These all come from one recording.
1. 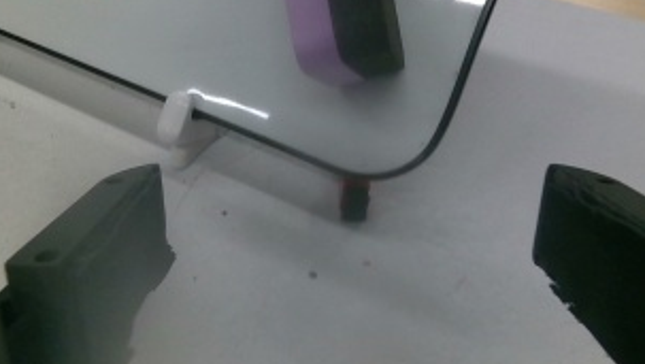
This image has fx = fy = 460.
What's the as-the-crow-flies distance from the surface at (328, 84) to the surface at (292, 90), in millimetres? roughly 15 mm
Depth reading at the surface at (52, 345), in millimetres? 66 mm.
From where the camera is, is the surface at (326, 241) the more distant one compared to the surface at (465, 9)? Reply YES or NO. YES
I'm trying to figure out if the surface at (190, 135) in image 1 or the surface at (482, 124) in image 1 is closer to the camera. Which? The surface at (190, 135) in image 1 is nearer the lens.
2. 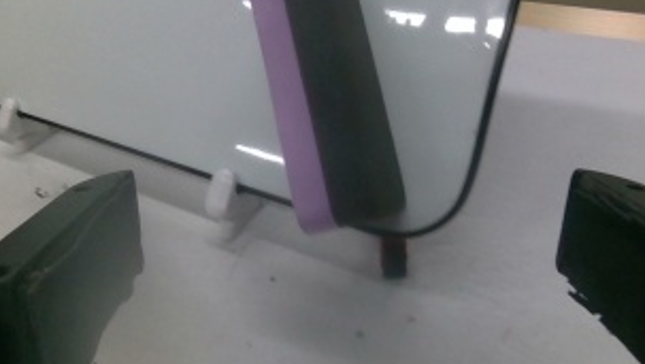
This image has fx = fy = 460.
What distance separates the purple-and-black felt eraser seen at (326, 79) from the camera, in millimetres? Its depth is about 152 mm.
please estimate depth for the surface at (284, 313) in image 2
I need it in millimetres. About 198 mm.
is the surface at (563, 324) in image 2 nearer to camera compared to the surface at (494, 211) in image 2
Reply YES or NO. YES
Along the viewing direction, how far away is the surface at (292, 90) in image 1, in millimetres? The camera is 183 mm from the surface at (292, 90) in image 1.
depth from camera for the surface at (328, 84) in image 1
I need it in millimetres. The depth is 179 mm.
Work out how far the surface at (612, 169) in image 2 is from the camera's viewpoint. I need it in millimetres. About 249 mm.
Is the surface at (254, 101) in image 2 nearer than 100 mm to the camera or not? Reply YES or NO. NO
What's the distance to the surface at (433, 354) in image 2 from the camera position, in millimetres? Depth: 182 mm.
